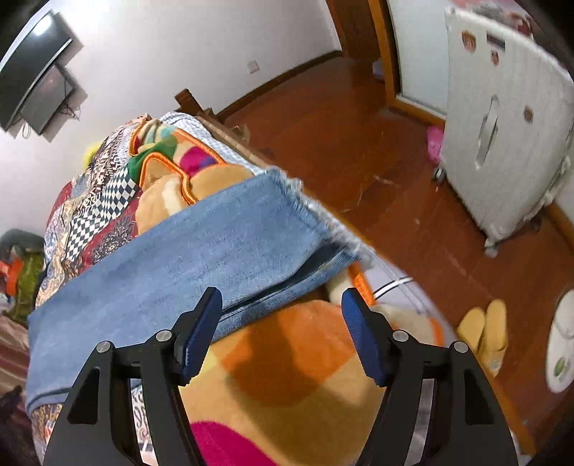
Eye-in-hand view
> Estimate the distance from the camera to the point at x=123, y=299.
19.2 centimeters.
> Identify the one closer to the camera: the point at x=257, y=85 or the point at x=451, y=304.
The point at x=451, y=304.
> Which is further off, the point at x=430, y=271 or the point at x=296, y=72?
The point at x=296, y=72.
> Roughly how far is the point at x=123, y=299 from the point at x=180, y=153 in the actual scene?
22.7 centimeters.
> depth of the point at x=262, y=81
142.5 centimeters.
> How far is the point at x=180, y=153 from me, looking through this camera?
30.1 centimeters.
